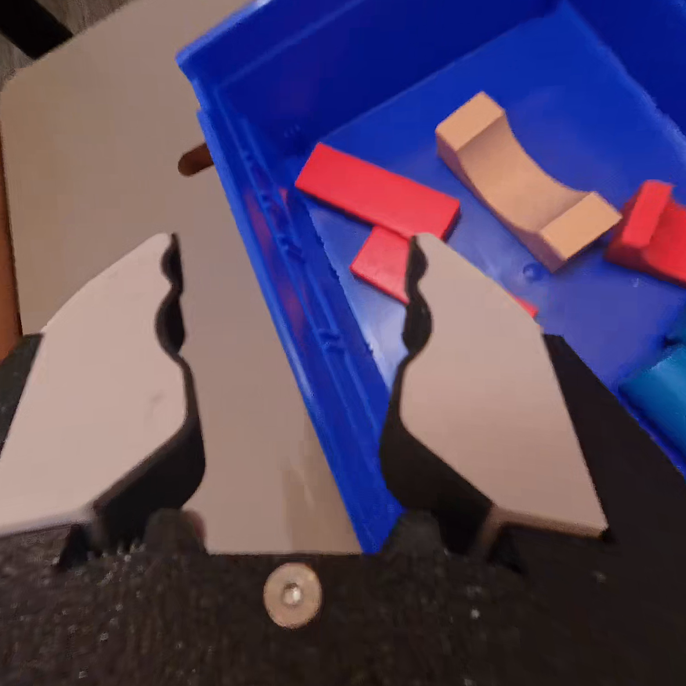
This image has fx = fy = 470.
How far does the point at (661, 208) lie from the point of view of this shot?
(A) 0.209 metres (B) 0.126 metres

(A) 0.209 metres

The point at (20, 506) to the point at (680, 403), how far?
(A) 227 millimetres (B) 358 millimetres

(A) 227 millimetres

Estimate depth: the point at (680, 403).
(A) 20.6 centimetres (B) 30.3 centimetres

(A) 20.6 centimetres

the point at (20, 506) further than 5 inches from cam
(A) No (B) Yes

(A) No

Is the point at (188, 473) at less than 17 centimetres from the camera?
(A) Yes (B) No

(A) Yes

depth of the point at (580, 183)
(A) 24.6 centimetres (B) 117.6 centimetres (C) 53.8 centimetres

(A) 24.6 centimetres

